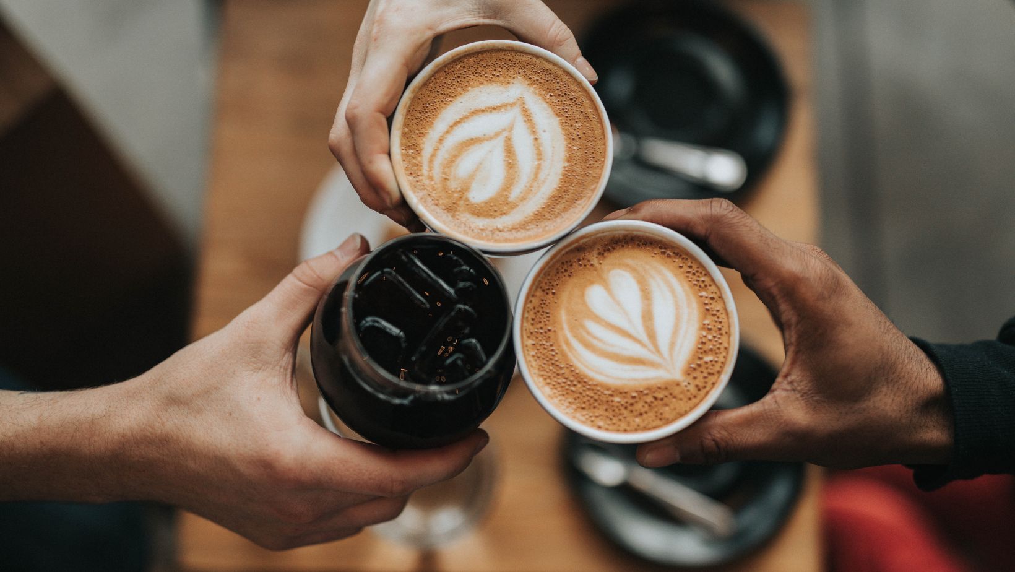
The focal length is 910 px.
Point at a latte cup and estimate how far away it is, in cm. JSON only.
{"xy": [613, 332], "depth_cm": 38.5}
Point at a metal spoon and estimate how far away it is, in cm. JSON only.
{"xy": [658, 491], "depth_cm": 51.7}
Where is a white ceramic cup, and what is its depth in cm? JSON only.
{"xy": [668, 239], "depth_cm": 38.5}
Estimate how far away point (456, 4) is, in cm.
40.4
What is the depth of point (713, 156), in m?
0.543
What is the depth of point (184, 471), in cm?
38.0
